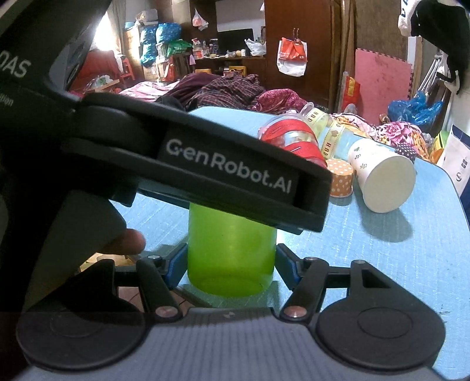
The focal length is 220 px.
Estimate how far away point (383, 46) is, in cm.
162.3
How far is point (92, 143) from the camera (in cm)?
4.4
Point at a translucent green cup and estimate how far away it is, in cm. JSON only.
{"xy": [231, 250], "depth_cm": 11.1}
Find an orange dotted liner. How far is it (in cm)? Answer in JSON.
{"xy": [341, 170], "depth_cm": 22.3}
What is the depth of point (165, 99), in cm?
110.1
